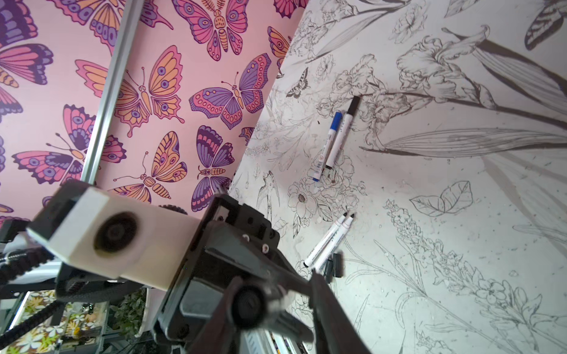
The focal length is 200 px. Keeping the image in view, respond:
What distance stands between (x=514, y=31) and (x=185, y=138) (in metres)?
0.721

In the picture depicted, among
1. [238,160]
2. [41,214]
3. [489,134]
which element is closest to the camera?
[41,214]

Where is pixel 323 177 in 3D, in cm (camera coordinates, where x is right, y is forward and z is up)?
(8.0, 41.7, 0.0)

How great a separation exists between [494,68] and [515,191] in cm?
14.2

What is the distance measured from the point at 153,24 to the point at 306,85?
415 millimetres

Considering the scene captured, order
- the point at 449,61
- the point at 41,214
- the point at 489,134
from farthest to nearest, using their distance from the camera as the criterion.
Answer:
the point at 449,61
the point at 489,134
the point at 41,214

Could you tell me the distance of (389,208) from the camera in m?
0.311

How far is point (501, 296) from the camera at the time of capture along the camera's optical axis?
217mm

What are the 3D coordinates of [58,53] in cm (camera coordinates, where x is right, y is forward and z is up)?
(-51.7, 44.3, 26.6)

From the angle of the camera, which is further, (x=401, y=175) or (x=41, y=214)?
(x=401, y=175)

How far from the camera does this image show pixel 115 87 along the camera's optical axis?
49.4cm

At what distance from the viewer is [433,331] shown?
249mm

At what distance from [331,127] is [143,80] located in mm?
516

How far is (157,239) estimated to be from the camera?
0.128 meters

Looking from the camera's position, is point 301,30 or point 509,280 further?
point 301,30

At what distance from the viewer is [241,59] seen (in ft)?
2.076

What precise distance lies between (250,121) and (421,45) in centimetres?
53.7

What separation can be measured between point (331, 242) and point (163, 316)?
0.278 meters

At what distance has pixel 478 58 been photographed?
0.876 feet

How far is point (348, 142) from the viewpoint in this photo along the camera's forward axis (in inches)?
15.29

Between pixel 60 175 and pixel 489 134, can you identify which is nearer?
pixel 489 134

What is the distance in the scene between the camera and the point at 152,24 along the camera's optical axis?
1.629 feet

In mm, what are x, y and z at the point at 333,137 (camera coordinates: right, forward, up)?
(98, 409, 75)
